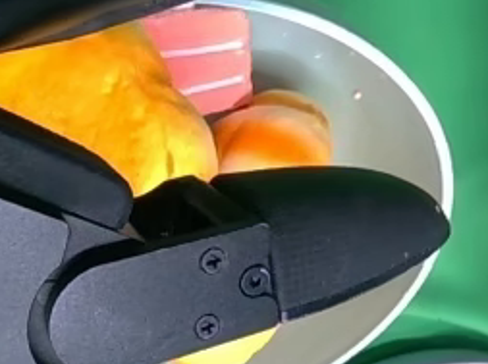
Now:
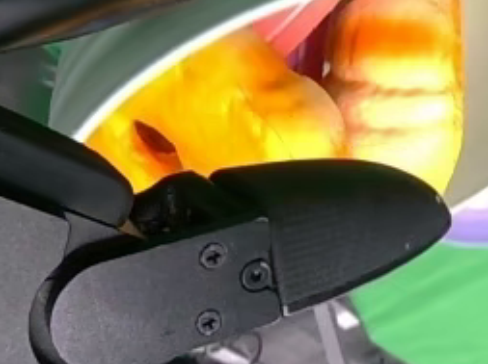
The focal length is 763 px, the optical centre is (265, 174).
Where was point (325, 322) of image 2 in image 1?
out of view
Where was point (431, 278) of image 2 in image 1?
out of view
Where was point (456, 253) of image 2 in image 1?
out of view
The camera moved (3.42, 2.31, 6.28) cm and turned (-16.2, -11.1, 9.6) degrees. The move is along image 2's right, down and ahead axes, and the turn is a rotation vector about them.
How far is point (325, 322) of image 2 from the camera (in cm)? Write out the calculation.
Match in image 1: out of view, so can't triangulate
Depth ~ 237.3 cm
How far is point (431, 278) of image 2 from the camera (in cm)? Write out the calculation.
Match in image 1: out of view, so can't triangulate
Depth ~ 62.2 cm
